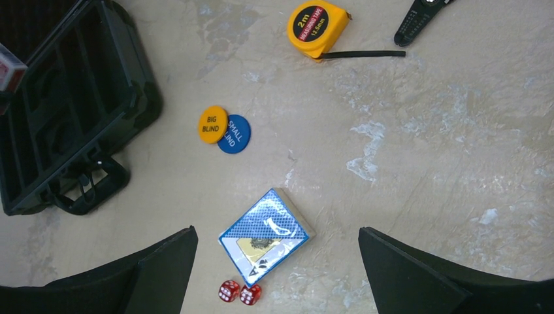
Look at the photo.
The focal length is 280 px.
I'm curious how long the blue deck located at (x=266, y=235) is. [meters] 0.094 m
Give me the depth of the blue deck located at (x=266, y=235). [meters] 0.299 m
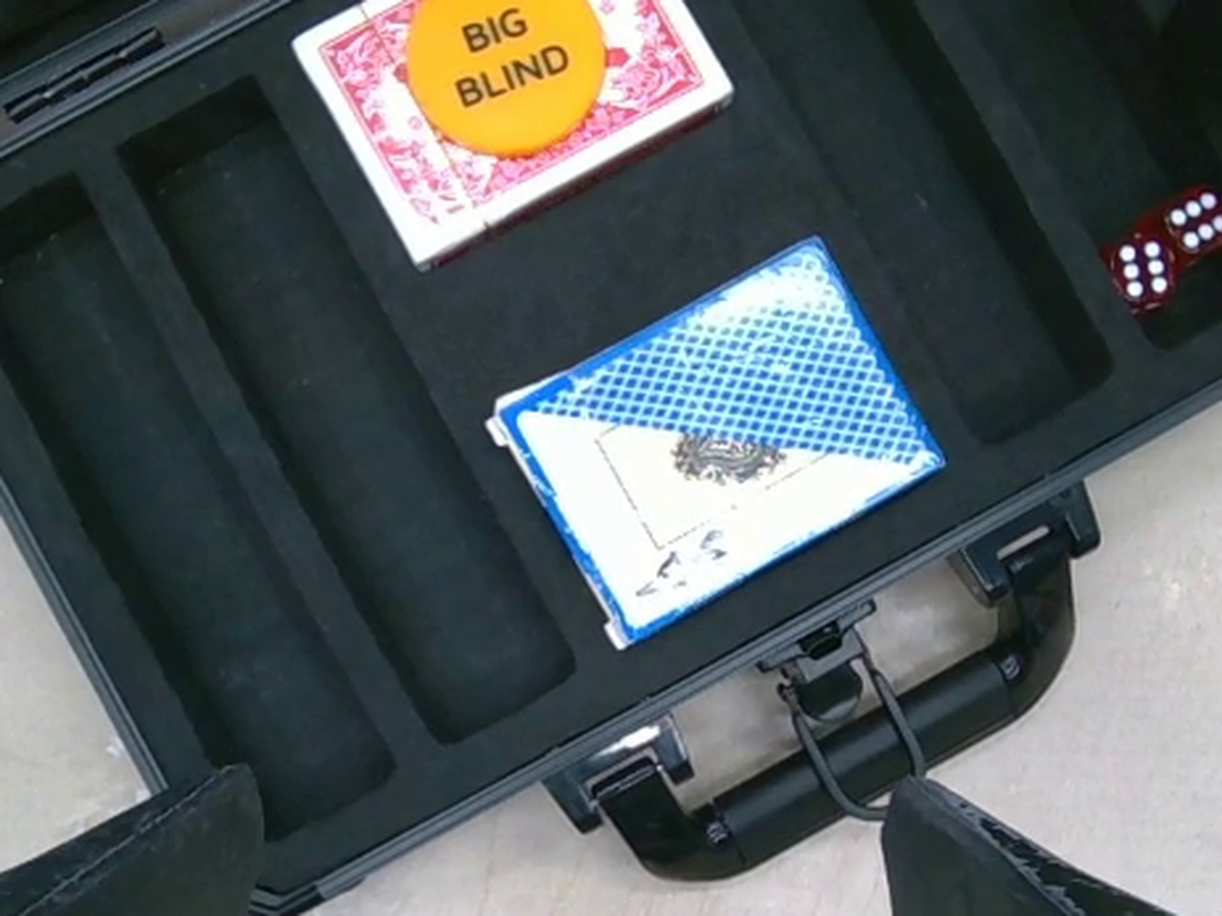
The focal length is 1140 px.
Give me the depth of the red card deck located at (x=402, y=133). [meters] 0.281 m
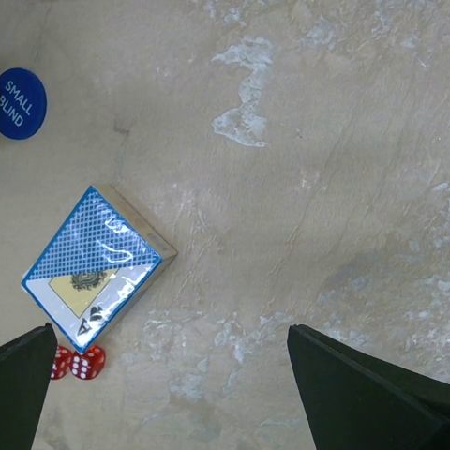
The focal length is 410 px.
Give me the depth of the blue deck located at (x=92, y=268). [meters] 0.253 m
